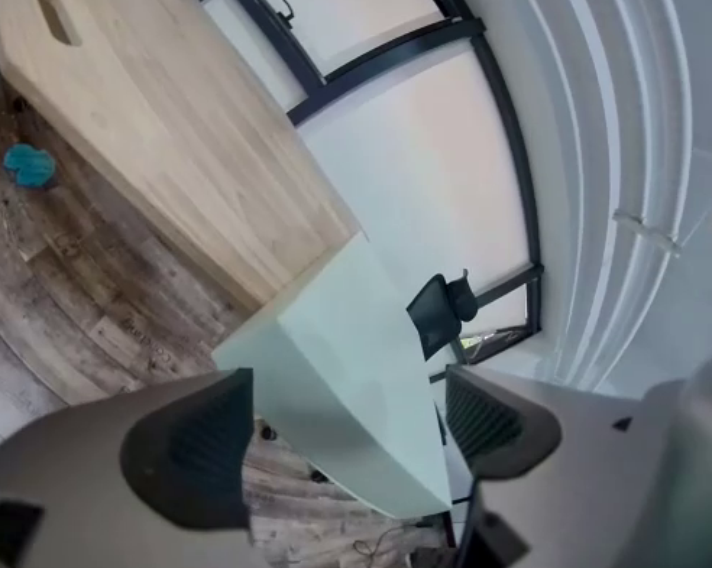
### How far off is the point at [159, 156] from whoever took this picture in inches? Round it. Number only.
4

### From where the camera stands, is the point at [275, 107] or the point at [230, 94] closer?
point at [230, 94]

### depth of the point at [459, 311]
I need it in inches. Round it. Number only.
44

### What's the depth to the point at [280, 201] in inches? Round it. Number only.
10

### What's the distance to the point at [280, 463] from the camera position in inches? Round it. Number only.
30

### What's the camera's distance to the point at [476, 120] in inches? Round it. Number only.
33

